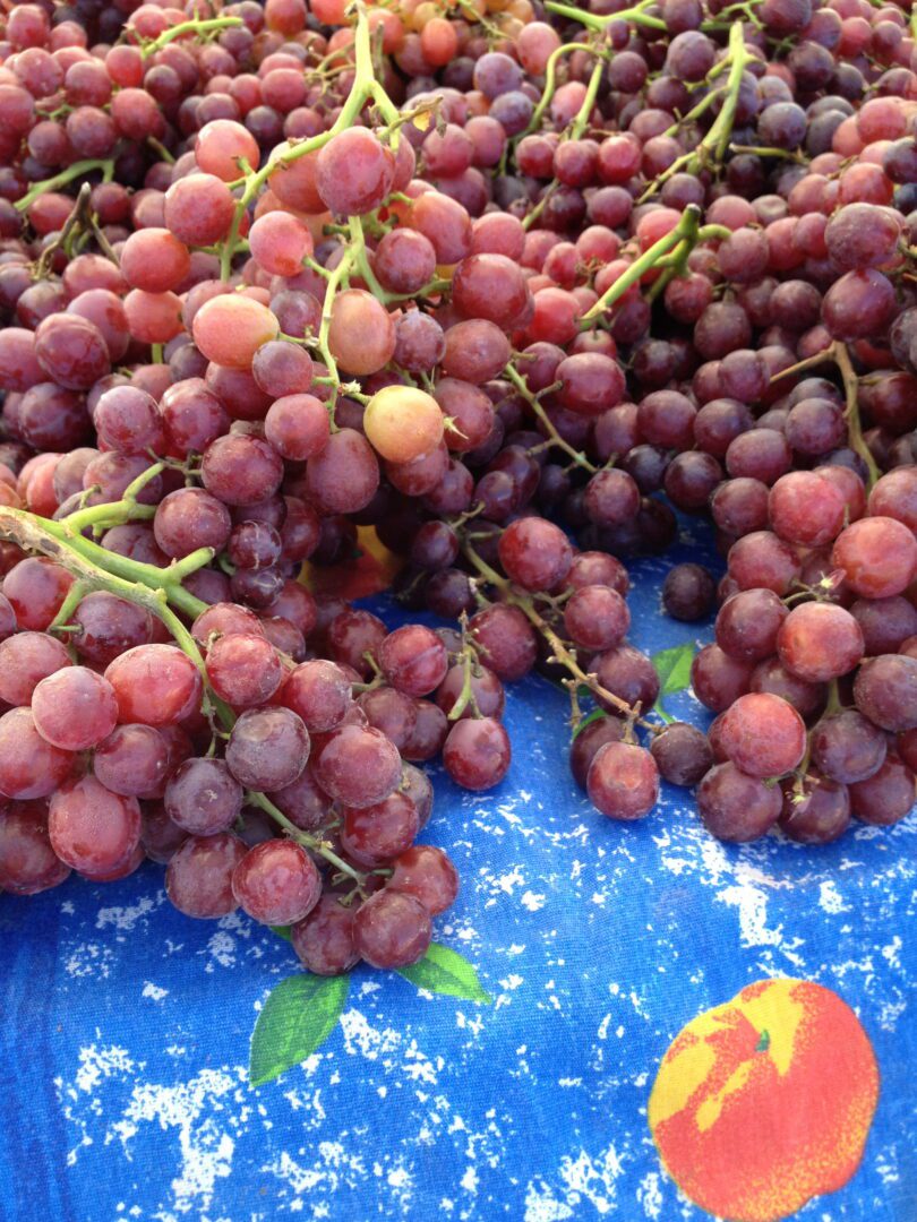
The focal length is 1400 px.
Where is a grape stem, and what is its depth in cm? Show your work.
Position in the image: (555, 639)
Edges: (462, 544), (651, 732)
Size in pixels = √((651 − 462)² + (732 − 544)²) = 267 px
Real size ≈ 6.9 cm
Distance = focal length × real size / size in pixels = 1400 × 6.9 / 267 = 36.2 cm
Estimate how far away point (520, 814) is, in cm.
33.8
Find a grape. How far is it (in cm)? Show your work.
Position in the image: (93, 826)
Edges: (60, 788), (125, 863)
Size in pixels = √((125 − 60)² + (863 − 788)²) = 99 px
Real size ≈ 2.0 cm
Distance = focal length × real size / size in pixels = 1400 × 2.0 / 99 = 28.3 cm
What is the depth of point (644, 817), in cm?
33.5
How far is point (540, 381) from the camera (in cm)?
39.1
